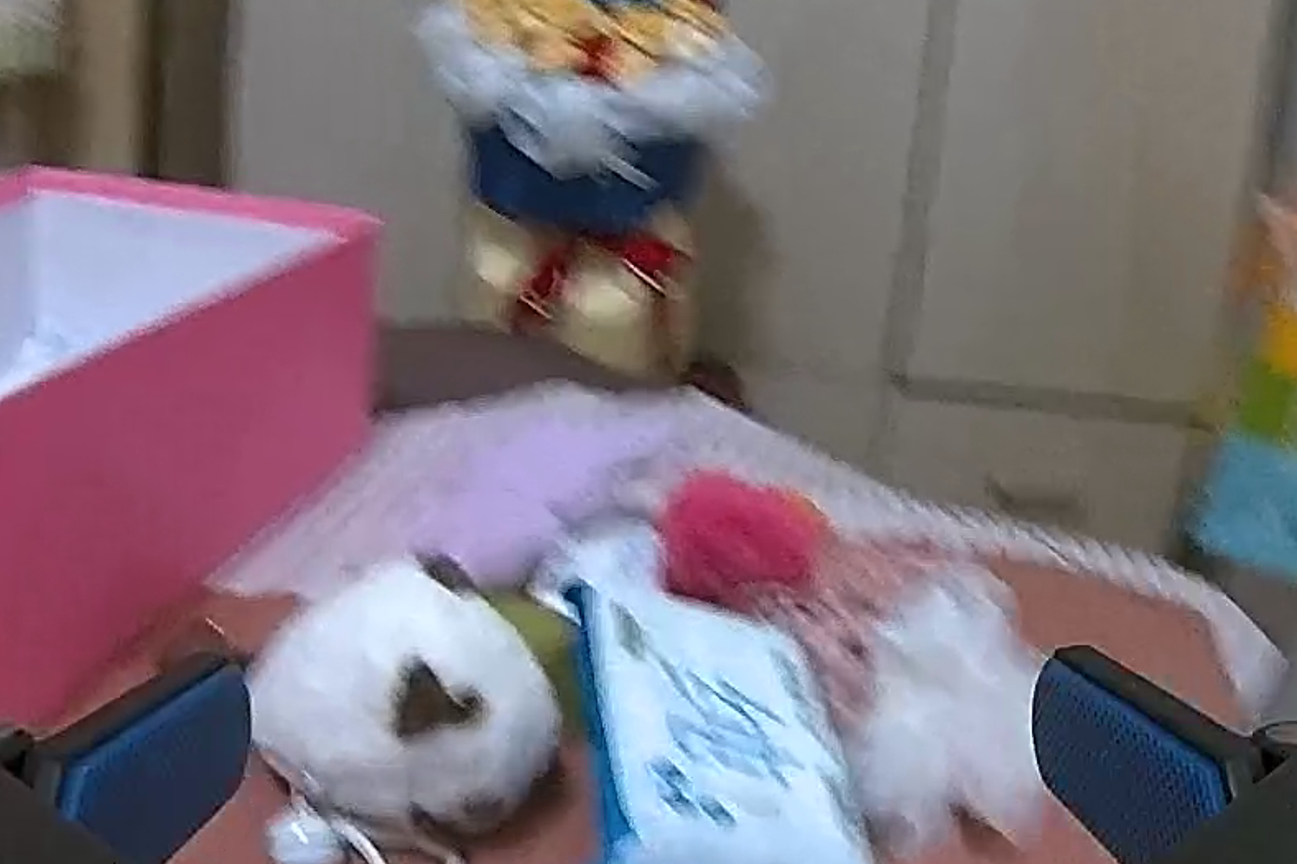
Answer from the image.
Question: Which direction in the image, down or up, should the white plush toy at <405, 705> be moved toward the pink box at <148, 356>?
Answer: up

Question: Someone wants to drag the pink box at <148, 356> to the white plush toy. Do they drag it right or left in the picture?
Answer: right

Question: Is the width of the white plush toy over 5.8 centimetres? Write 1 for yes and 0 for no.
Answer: 1

